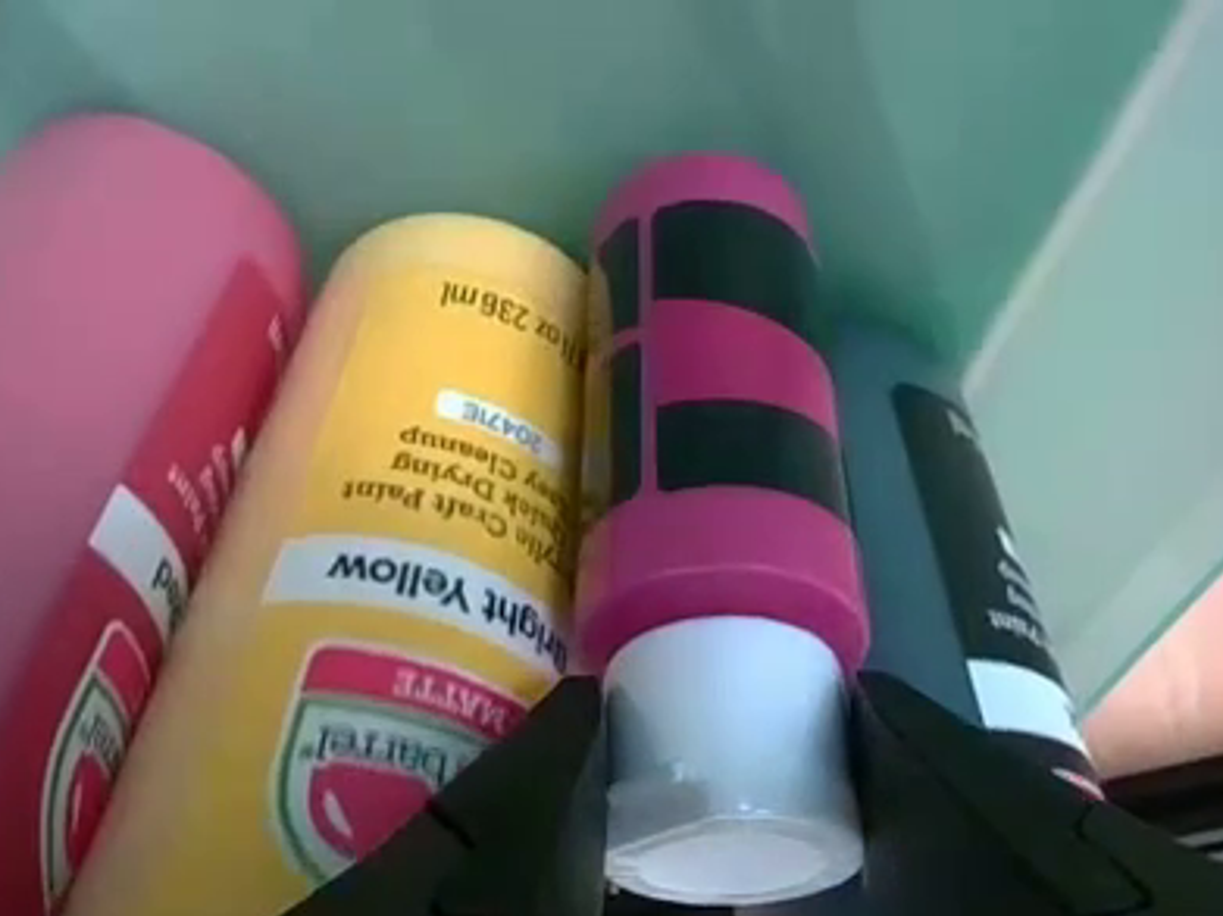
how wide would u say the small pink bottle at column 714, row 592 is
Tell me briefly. Roughly 2.9 cm.
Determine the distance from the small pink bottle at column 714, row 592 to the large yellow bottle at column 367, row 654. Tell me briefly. 3.6 cm or so.
